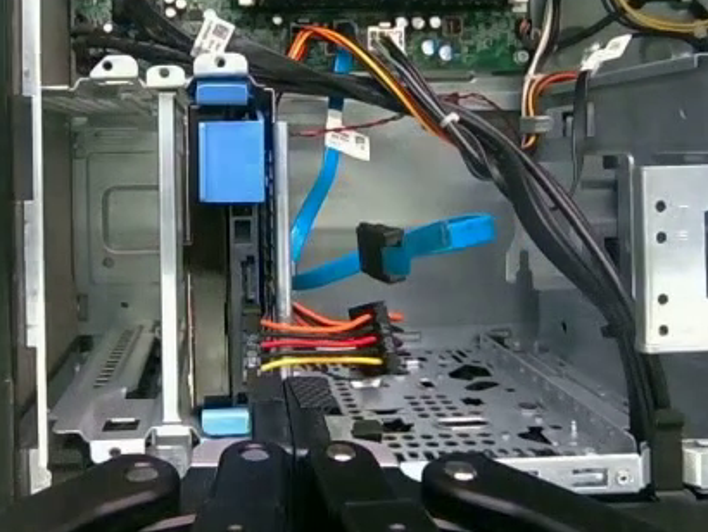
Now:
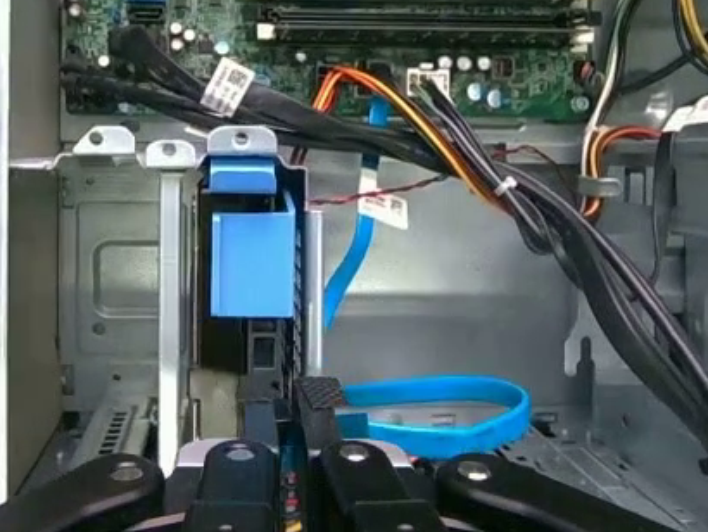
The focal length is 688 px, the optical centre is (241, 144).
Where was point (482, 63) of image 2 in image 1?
[434, 21]
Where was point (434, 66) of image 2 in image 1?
[391, 25]
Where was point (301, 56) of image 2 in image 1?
[277, 19]
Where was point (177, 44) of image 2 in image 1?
[170, 12]
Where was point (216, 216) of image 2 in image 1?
[202, 124]
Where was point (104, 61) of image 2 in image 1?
[108, 28]
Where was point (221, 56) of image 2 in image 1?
[208, 16]
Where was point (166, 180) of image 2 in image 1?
[162, 99]
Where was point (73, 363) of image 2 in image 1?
[86, 293]
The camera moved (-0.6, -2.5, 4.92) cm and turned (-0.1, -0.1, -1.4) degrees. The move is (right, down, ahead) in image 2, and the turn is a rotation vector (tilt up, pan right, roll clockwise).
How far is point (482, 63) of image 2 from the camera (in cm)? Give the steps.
Match in image 1: (434, 21)
Lens distortion: small
With the camera's turn undone = (434, 21) rotated by (0.1, 0.1, 1.4) degrees = (438, 24)
Shift in x = 438 - 482 = -44 px
Pixels from centre = 438 - 241 = 197 px
Depth = (focal length · move right - pixels from centre · move ahead) / shift = (688 · (-0.6) - 197 · 4.92) / (-44) = (-412.8 - 969.24) / (-44) = -1382.04 / (-44) = 31.4 cm
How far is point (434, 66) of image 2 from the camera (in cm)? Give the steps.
Match in image 1: (391, 25)
Lens distortion: small
With the camera's turn undone = (391, 25) rotated by (0.1, 0.1, 1.4) degrees = (395, 27)
Shift in x = 395 - 434 = -39 px
Pixels from centre = 395 - 241 = 154 px
Depth = (focal length · move right - pixels from centre · move ahead) / shift = (688 · (-0.6) - 154 · 4.92) / (-39) = (-412.8 - 757.68) / (-39) = -1170.48 / (-39) = 30.0 cm
